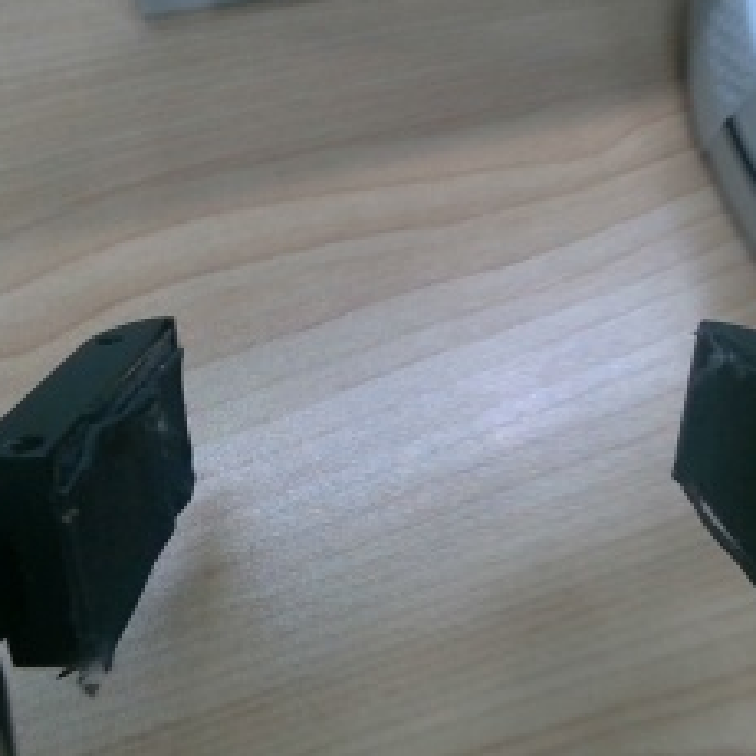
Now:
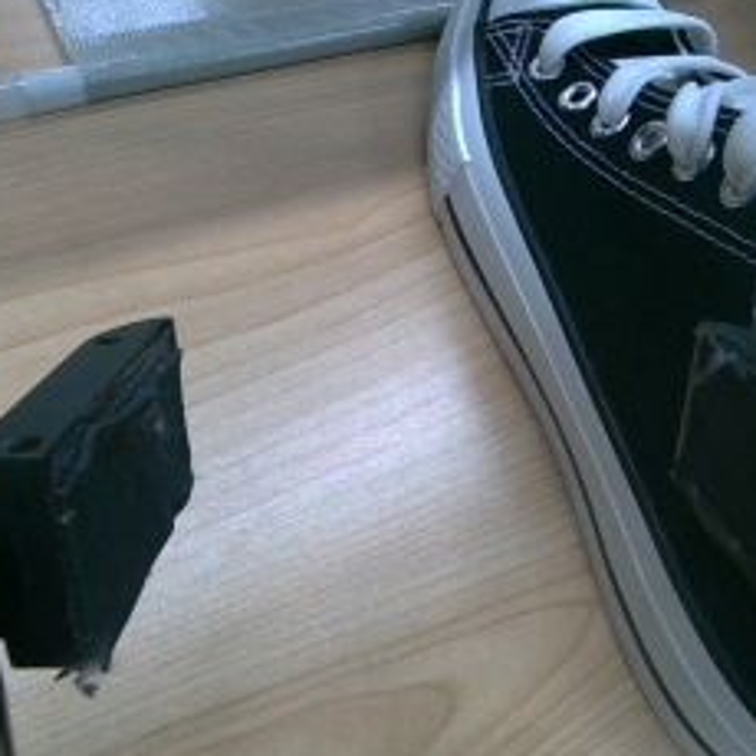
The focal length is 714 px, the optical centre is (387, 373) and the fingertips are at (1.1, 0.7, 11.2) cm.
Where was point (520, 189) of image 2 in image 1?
out of view
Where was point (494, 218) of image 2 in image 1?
out of view
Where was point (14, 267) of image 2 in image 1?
[203, 180]
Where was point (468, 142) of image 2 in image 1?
out of view
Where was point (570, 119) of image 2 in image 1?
out of view
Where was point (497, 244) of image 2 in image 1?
out of view
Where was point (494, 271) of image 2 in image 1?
out of view
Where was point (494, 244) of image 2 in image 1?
out of view
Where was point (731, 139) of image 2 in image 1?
out of view
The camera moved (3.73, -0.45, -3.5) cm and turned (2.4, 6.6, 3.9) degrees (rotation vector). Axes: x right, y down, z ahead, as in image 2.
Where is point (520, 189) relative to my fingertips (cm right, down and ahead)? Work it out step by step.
Match in image 1: out of view, so can't triangulate
Depth ≈ 18.6 cm
Right of the camera = (x - centre x) × depth / focal length = (520 - 387) × 18.6 / 714 = 3.5 cm
Down from the camera = (y - centre y) × depth / focal length = (189 - 373) × 18.6 / 714 = -4.8 cm
From the fingertips = (right, down, depth) - fingertips = (3.5, -4.8, 18.6) - (1.1, 0.7, 11.2) = (2.4, -5.5, 7.4) cm
Between the fingers? no
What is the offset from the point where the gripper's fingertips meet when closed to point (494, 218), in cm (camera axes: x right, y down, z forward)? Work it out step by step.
Match in image 1: out of view, so can't triangulate
Depth ≈ 18.6 cm
Right of the camera = (x - centre x) × depth / focal length = (494 - 387) × 18.6 / 714 = 2.8 cm
Down from the camera = (y - centre y) × depth / focal length = (218 - 373) × 18.6 / 714 = -4.0 cm
From the fingertips = (right, down, depth) - fingertips = (2.8, -4.0, 18.6) - (1.1, 0.7, 11.2) = (1.7, -4.7, 7.4) cm
Between the fingers? no
